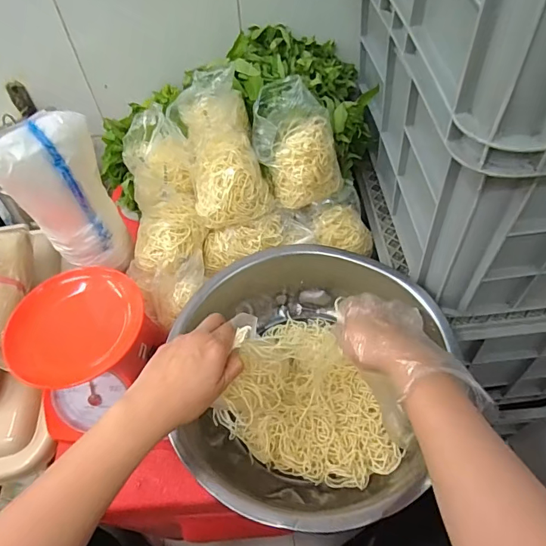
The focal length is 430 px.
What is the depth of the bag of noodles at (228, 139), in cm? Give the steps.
Edges: (196, 71), (241, 224)
True span ~ 24.6 cm
Span in the image = sqrt((241 - 196)**2 + (224 - 71)**2) = 159 px
Distance from the camera = focal length * true span / span in the image = 430 * 24.6 / 159 = 66.5 cm
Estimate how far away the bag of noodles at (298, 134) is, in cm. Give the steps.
Edges: (273, 81), (314, 204)
True span ~ 20.6 cm
Span in the image = sqrt((314 - 273)**2 + (204 - 81)**2) = 130 px
Distance from the camera = focal length * true span / span in the image = 430 * 20.6 / 130 = 68.1 cm
